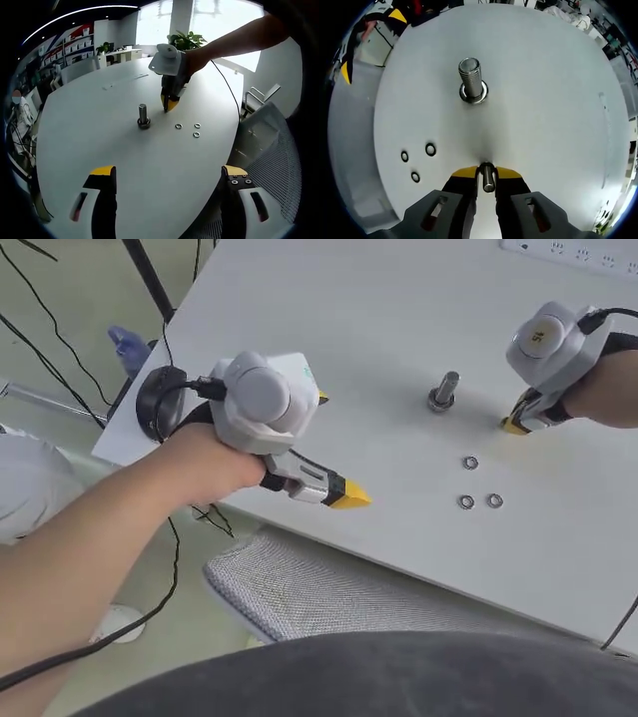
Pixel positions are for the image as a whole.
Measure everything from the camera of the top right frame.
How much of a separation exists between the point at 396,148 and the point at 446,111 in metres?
0.113

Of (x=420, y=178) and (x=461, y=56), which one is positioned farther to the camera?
(x=461, y=56)

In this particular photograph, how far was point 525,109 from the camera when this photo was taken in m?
0.136

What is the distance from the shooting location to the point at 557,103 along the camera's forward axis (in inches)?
5.35

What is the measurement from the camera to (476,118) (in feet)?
0.445

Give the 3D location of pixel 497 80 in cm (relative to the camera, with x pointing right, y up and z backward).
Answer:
(2.3, 6.0, -14.3)

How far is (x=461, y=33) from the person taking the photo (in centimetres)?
16.6

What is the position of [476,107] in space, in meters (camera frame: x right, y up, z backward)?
(-0.008, 0.020, -0.138)

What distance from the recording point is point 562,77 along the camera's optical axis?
14.4 centimetres

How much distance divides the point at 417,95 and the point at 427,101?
0.99 inches

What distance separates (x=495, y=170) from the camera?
97 millimetres

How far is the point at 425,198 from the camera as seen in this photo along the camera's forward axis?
0.050 metres

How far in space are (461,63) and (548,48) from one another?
21.9cm

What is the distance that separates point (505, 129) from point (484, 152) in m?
0.039

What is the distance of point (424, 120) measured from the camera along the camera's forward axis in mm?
138
